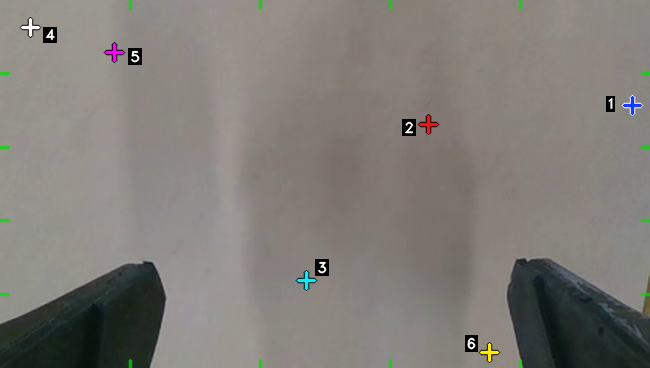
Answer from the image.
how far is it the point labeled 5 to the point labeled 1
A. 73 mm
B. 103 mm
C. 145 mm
C
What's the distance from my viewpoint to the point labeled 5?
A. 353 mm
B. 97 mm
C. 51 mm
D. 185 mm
D
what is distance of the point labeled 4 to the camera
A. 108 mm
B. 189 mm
B
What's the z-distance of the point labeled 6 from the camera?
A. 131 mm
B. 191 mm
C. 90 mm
B
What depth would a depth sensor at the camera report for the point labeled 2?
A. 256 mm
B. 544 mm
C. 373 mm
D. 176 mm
D
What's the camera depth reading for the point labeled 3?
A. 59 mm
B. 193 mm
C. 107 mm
B
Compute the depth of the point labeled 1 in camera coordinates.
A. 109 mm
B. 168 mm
B
